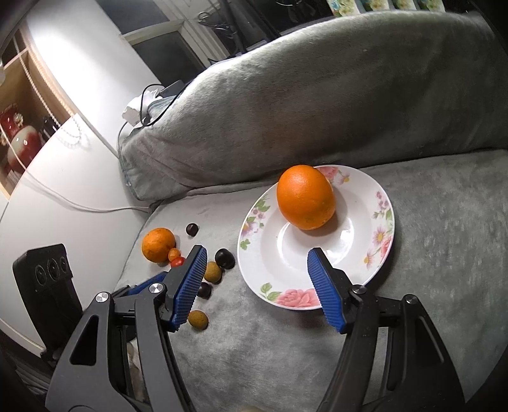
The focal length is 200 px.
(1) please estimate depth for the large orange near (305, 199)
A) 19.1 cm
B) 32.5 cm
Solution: A
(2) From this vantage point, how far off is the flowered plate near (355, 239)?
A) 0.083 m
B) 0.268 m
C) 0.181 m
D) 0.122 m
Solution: C
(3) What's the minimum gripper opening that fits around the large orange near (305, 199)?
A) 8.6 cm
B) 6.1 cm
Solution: B
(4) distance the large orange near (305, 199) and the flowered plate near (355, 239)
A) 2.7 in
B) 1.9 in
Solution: A
